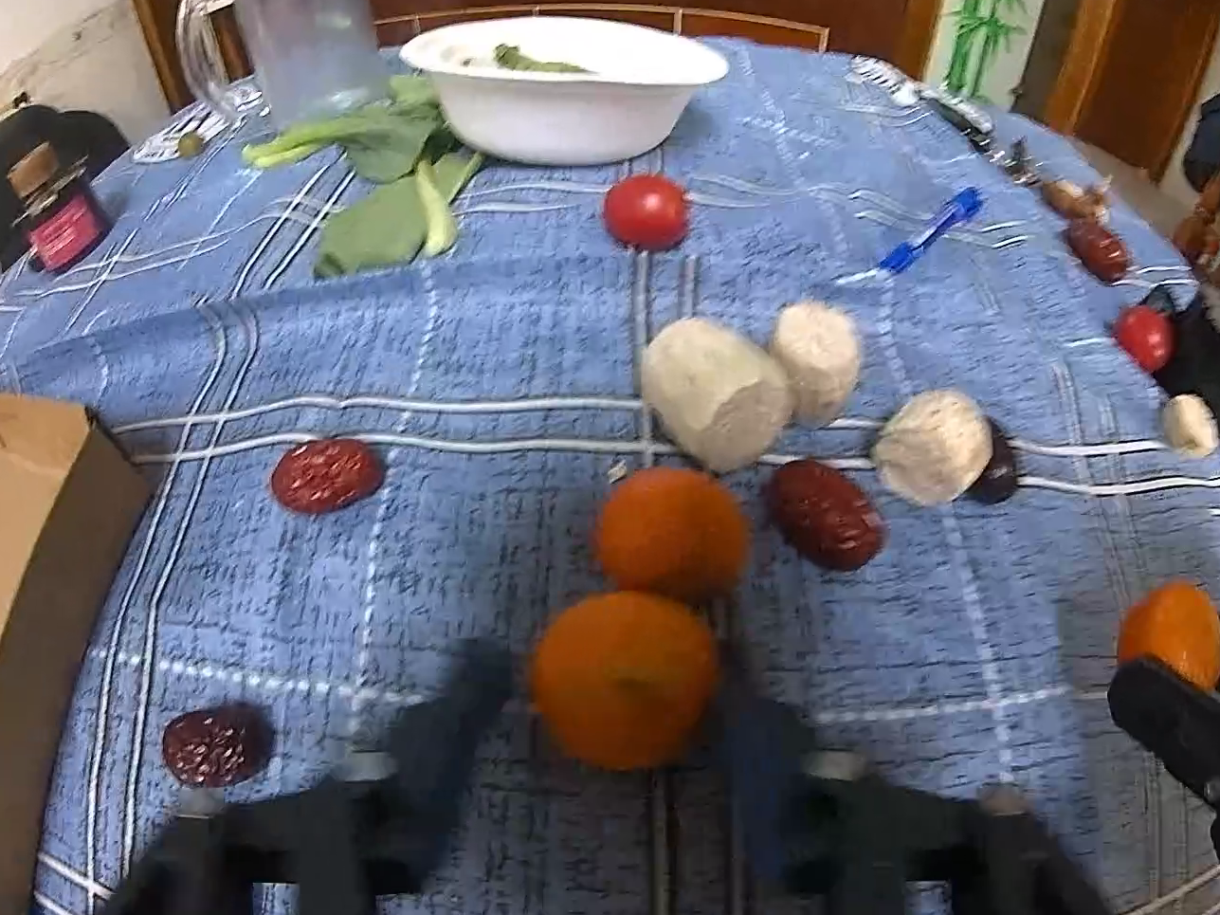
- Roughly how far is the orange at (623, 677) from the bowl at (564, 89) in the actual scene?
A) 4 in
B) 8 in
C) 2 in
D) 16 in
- B
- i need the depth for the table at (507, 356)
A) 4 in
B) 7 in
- B
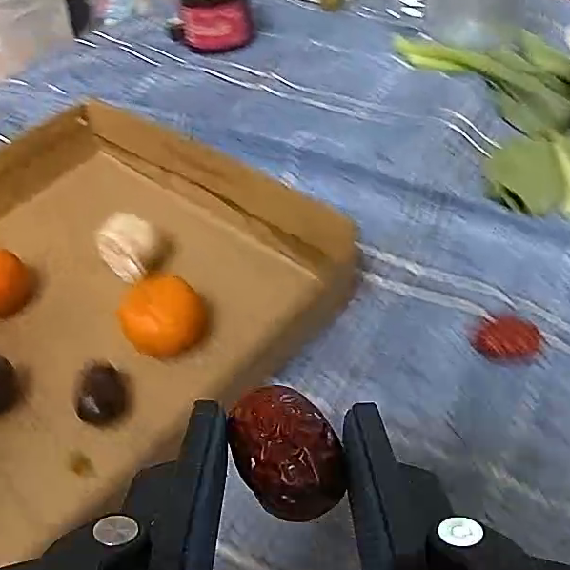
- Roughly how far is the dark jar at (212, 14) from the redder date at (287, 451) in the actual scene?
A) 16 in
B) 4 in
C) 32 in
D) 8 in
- A
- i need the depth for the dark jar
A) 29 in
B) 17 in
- B
